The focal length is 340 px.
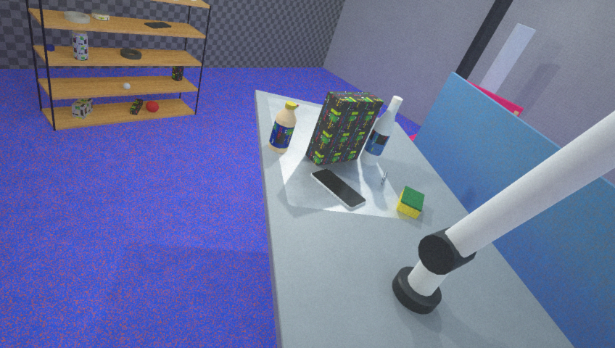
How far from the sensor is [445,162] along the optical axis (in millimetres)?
1396

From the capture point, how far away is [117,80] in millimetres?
2159

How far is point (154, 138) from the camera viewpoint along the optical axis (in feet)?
6.982

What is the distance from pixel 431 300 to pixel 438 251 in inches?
4.83

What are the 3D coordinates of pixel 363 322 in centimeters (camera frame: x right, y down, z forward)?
(10.2, 27.0, 61.7)

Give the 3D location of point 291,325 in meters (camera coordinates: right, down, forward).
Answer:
(-0.027, 0.254, 0.569)

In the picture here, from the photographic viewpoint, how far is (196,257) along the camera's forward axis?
150.7 cm

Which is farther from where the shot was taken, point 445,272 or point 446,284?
point 446,284

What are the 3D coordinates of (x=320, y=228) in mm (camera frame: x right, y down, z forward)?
(30, 127, 788)

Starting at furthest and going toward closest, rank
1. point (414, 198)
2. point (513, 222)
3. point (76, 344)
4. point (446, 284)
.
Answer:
point (76, 344) > point (414, 198) > point (446, 284) > point (513, 222)

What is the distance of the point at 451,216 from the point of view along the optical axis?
101.5 centimetres

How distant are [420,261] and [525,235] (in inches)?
22.01

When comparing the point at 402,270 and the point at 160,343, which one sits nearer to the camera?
the point at 402,270

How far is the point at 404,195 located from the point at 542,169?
1.599 feet

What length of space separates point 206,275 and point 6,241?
29.70 inches

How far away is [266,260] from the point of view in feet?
5.285

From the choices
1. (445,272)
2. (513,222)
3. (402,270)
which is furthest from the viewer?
(402,270)

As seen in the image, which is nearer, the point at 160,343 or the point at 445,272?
the point at 445,272

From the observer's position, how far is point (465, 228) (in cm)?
57.6

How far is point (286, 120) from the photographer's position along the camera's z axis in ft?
3.115

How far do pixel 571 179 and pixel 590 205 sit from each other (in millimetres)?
557

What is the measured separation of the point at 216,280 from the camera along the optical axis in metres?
1.440

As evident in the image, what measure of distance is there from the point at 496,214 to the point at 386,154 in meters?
0.706
